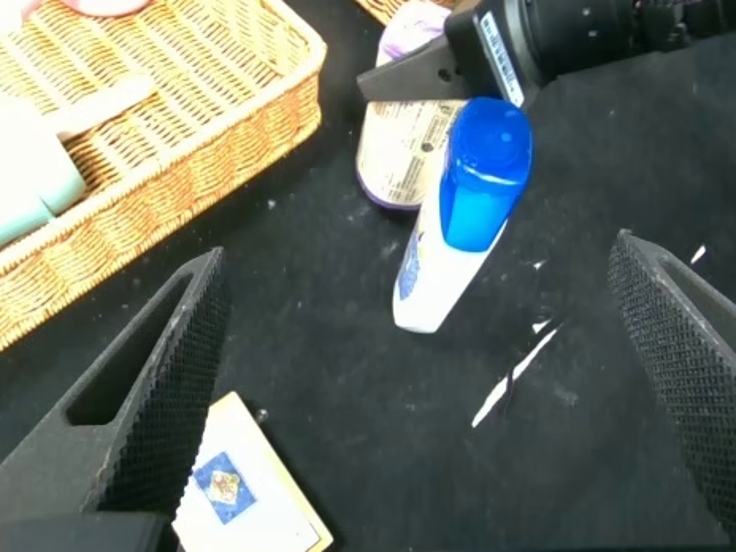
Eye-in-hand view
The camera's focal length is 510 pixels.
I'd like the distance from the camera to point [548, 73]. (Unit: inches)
approx. 9.1 inches
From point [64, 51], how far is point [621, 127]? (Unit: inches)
approx. 17.6 inches
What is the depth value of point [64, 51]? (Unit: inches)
approx. 15.3 inches
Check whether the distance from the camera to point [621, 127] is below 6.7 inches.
no
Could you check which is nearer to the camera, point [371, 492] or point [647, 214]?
point [371, 492]
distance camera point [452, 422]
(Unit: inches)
approx. 12.3 inches
